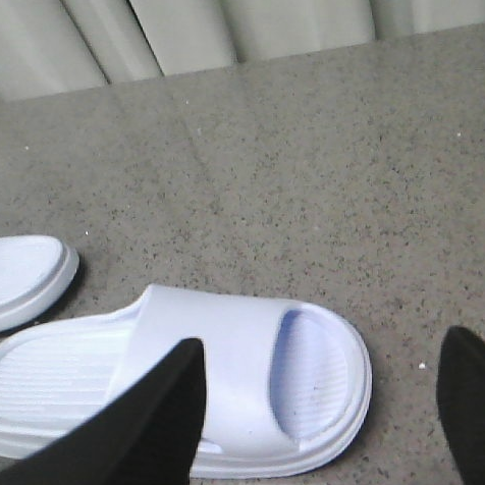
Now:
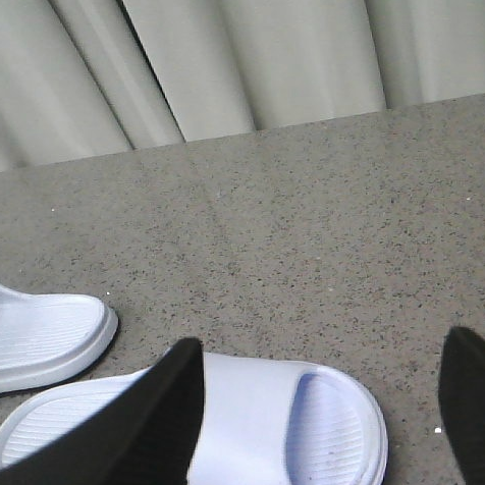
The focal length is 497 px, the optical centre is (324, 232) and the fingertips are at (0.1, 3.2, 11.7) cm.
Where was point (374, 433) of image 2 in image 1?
[358, 369]
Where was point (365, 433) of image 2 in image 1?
[350, 369]
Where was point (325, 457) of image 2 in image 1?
[309, 393]
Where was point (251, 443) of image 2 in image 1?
[234, 379]
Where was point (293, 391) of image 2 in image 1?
[277, 328]
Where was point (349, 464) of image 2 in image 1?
[334, 398]
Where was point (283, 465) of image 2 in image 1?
[267, 400]
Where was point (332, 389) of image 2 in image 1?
[317, 326]
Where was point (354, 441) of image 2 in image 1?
[338, 377]
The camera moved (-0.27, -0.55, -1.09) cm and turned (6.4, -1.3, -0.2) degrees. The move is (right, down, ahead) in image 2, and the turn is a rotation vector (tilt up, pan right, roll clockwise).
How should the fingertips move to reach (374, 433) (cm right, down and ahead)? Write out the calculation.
Match in image 1: (358, 369)
Lens distortion: small
With the camera's turn undone = (358, 369) rotated by (-6.4, 1.3, 0.2) degrees = (370, 431)
Shift in x = 370 - 374 = -4 px, too small to triangulate
Depth: about 25.8 cm
Right of the camera = (x - centre x) * depth / focal length = (374 - 324) * 25.8 / 497 = 2.6 cm
Down from the camera = (y - centre y) * depth / focal length = (433 - 232) * 25.8 / 497 = 10.4 cm
From the fingertips = (right, down, depth) - fingertips = (2.6, 10.4, 25.8) - (0.1, 3.2, 11.7) = (2.5, 7.2, 14.1) cm
If I closed now, would that point be between the fingertips? no
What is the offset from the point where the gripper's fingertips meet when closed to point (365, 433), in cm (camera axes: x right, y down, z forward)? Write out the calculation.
Match in image 1: (350, 369)
Lens distortion: small
With the camera's turn undone = (350, 369) rotated by (-6.4, 1.3, 0.2) degrees = (362, 431)
Shift in x = 362 - 365 = -3 px, too small to triangulate
Depth: about 26.2 cm
Right of the camera = (x - centre x) * depth / focal length = (365 - 324) * 26.2 / 497 = 2.2 cm
Down from the camera = (y - centre y) * depth / focal length = (433 - 232) * 26.2 / 497 = 10.6 cm
From the fingertips = (right, down, depth) - fingertips = (2.2, 10.6, 26.2) - (0.1, 3.2, 11.7) = (2.1, 7.4, 14.5) cm
If I closed now, would that point be between the fingertips? no
